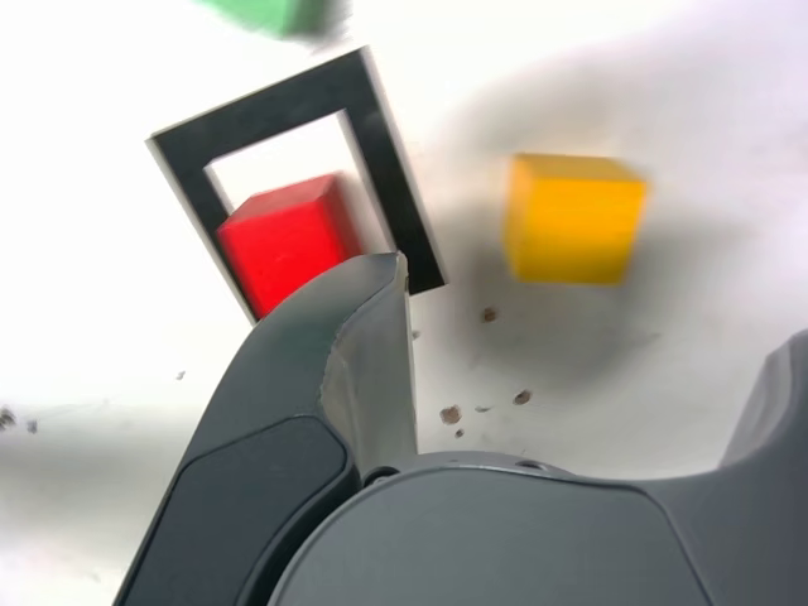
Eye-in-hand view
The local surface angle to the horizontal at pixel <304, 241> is 1°.
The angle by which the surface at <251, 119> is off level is 0°.
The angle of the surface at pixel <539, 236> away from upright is 86°.
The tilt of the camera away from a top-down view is 28°.
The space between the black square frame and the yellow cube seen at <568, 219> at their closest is 3.1 cm.
